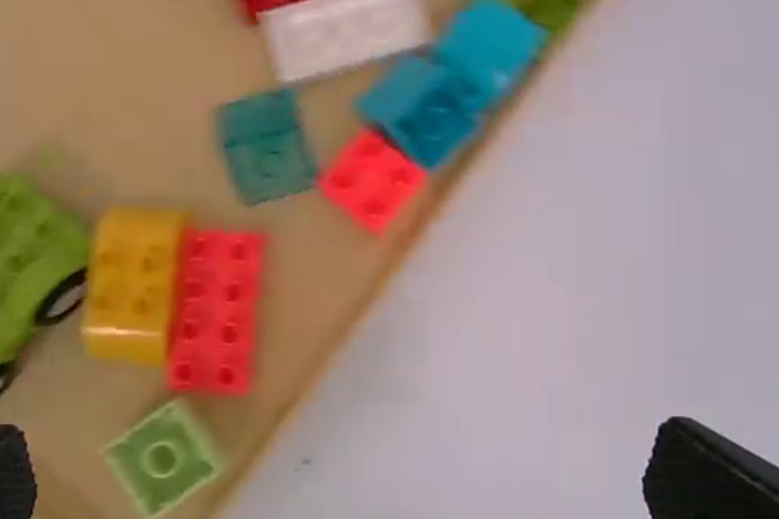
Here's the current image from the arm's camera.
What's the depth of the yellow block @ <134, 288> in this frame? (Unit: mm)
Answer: 246 millimetres
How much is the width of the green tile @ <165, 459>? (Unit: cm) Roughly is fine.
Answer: 4 centimetres
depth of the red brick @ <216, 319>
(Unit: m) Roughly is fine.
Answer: 0.25 metres
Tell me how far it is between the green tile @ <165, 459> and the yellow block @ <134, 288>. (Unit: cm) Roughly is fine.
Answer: 7 centimetres
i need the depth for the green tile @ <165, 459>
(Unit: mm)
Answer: 237 millimetres
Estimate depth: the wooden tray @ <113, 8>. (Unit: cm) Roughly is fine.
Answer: 28 centimetres
